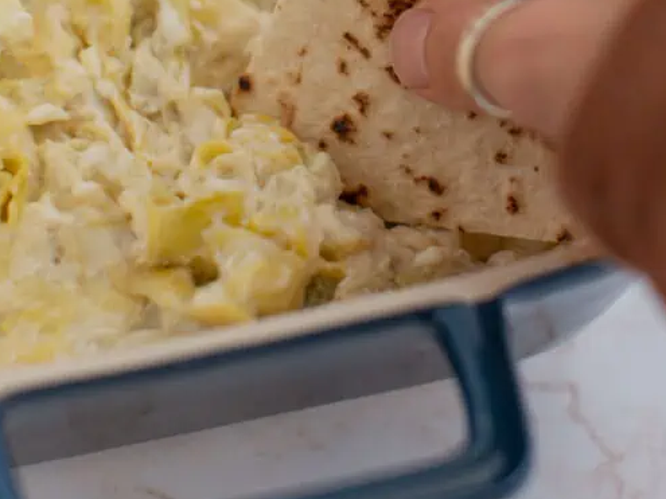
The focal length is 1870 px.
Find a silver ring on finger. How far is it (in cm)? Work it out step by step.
Position in the image: (471, 58)
Edge pixels: (478, 108), (491, 6)
Size in the image = √((491 - 478)² + (108 - 6)²) = 103 px
True size ≈ 1.9 cm
Depth = focal length · true size / size in the image = 1870 · 1.9 / 103 = 34.5 cm
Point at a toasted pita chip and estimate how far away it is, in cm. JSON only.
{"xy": [359, 75], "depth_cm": 39.3}
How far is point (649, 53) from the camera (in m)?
0.28
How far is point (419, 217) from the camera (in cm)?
40.1
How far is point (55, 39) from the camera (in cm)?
41.1
